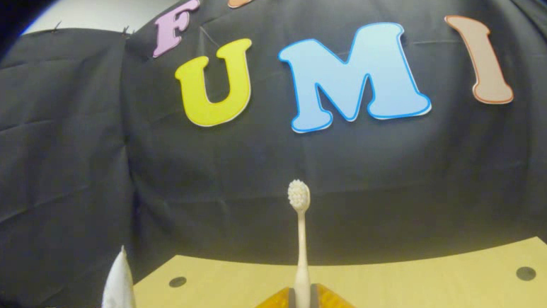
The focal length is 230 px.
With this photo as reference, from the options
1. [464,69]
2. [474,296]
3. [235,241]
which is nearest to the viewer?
[474,296]

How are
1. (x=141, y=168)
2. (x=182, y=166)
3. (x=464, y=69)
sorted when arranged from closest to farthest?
(x=464, y=69)
(x=182, y=166)
(x=141, y=168)

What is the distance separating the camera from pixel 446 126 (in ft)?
1.335

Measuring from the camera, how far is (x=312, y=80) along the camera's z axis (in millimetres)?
561

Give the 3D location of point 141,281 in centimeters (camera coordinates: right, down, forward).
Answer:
(-39.0, 37.2, 46.0)

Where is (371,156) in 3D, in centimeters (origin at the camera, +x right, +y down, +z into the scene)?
(22.9, 0.2, 50.0)

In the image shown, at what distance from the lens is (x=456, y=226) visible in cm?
40.3

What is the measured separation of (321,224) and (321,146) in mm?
233

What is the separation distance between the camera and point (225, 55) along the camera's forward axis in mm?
687

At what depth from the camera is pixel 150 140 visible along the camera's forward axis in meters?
0.829

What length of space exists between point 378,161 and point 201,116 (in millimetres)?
569

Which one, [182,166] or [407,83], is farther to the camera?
[182,166]

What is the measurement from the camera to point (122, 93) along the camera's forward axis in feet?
2.970

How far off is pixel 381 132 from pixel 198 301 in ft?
1.968

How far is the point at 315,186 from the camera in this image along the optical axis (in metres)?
0.571

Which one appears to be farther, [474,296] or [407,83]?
[407,83]

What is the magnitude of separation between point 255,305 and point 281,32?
791mm

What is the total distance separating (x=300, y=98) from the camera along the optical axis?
22.88 inches

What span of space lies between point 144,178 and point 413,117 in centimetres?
99.5

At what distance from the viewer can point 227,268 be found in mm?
510

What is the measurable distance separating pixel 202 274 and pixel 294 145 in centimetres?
45.6

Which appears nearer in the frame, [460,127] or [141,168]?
[460,127]

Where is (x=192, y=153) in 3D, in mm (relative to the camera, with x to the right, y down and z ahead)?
(-281, -11, 751)
